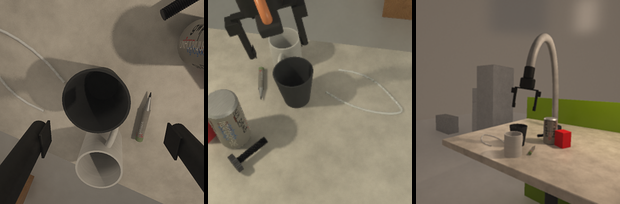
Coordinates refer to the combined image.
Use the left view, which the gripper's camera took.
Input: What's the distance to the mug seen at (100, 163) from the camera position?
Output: 11.8 in.
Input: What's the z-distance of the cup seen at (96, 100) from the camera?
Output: 11.0 in.
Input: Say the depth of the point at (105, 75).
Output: 10.6 in.
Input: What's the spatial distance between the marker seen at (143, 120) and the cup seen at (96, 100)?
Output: 3.5 in.
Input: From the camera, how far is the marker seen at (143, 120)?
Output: 11.1 in.
